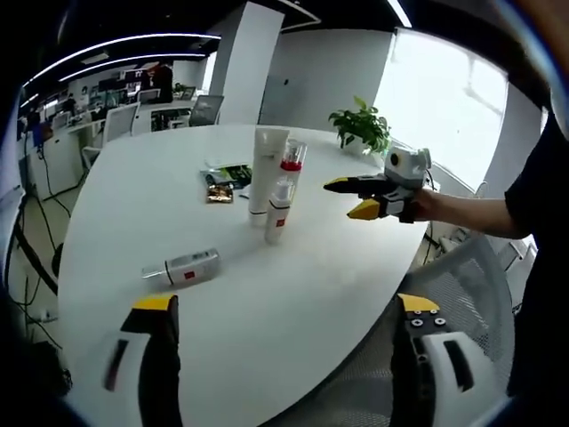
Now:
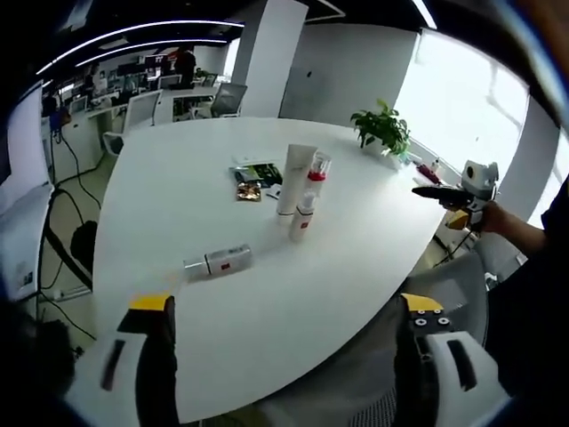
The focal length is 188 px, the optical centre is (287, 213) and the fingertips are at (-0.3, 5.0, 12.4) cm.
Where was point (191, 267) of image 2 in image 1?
[150, 277]
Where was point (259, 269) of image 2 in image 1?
[230, 277]
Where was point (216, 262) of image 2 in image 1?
[179, 270]
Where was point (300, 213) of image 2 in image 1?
[273, 207]
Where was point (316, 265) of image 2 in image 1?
[295, 268]
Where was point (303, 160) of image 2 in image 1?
[274, 146]
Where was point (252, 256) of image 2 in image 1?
[221, 262]
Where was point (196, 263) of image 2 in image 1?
[155, 273]
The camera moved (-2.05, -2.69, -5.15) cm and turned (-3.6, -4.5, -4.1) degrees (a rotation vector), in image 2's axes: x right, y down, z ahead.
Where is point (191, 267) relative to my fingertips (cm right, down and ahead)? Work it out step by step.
Same point in image 1: (150, 277)
Lens distortion: too large to triangulate
Depth ≈ 28.0 cm
Right of the camera ≈ -16.4 cm
Down from the camera ≈ 9.1 cm
Offset = (right, down, depth) - fingertips = (-16.4, 9.1, 28.0) - (-0.3, 5.0, 12.4) = (-16.1, 4.1, 15.6) cm
Between the fingers? no
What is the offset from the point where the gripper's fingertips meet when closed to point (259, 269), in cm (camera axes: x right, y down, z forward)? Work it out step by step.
Same point in image 1: (230, 277)
Lens distortion: too large to triangulate
Depth ≈ 32.5 cm
Right of the camera ≈ -5.2 cm
Down from the camera ≈ 10.1 cm
Offset = (right, down, depth) - fingertips = (-5.2, 10.1, 32.5) - (-0.3, 5.0, 12.4) = (-4.9, 5.1, 20.1) cm
Between the fingers? no
